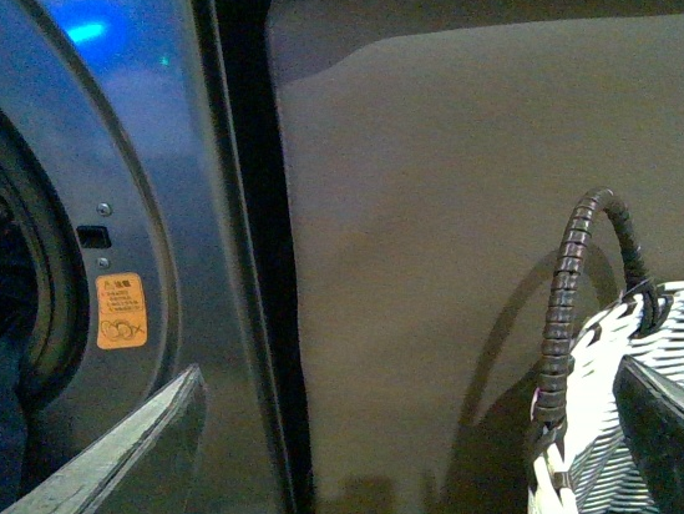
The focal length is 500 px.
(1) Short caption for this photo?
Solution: Washing machine and woven basket
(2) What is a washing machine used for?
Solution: It is used for washing clothes and other laundry.
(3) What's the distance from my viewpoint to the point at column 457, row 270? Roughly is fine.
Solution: 13 inches
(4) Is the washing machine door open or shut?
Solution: Open
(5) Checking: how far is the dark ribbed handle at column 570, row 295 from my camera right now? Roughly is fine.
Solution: 8 inches
